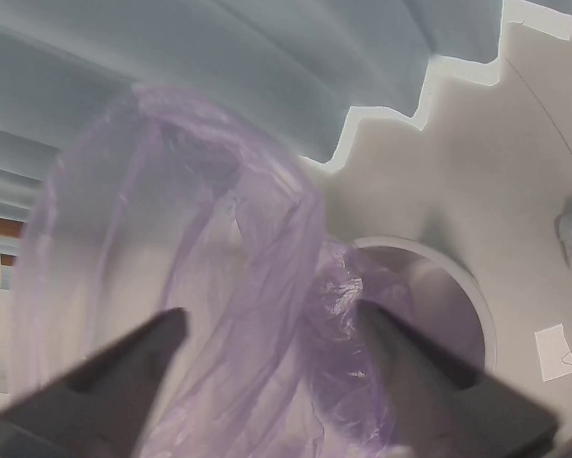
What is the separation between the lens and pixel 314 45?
316 mm

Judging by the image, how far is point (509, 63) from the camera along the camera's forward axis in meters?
0.331

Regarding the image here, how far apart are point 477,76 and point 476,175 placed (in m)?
0.182

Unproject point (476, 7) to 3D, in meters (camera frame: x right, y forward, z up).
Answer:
(0.263, 0.234, 0.277)

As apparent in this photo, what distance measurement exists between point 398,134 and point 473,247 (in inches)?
9.77

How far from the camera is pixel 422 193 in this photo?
1.474ft

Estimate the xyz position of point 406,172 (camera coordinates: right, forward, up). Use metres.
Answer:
(0.226, 0.471, 0.099)

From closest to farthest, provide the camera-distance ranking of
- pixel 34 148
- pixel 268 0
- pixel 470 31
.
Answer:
pixel 268 0
pixel 470 31
pixel 34 148

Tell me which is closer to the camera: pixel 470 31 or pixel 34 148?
pixel 470 31

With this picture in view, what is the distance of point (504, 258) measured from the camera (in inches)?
13.88

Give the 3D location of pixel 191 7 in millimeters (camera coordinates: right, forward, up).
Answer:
(-121, 257, 279)

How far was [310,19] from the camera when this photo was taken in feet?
0.829

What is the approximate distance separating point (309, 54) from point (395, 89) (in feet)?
0.488

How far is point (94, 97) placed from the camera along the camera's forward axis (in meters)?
0.333

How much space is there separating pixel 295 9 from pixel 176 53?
0.526 ft

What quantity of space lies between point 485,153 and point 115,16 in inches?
22.46

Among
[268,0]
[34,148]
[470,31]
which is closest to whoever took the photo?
[268,0]

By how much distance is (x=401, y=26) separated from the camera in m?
0.309

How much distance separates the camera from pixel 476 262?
38.2 cm

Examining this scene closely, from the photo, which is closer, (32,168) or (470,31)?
(470,31)

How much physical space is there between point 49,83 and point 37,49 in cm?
5.9

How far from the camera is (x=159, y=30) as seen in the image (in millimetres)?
251

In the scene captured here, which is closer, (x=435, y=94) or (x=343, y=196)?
(x=435, y=94)
